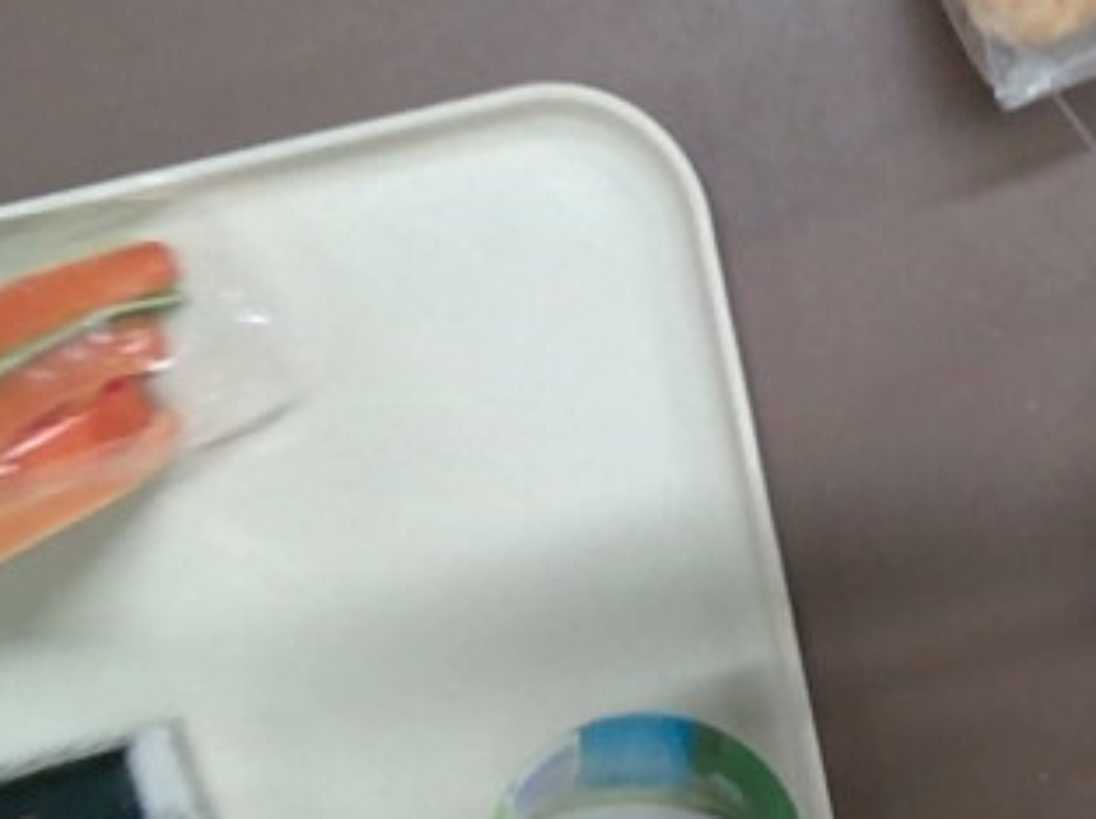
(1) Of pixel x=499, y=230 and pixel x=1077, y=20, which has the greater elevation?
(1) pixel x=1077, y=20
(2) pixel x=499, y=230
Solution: (1)
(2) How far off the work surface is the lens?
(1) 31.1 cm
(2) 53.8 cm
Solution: (1)
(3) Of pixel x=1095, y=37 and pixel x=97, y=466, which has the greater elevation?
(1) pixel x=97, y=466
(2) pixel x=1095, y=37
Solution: (2)
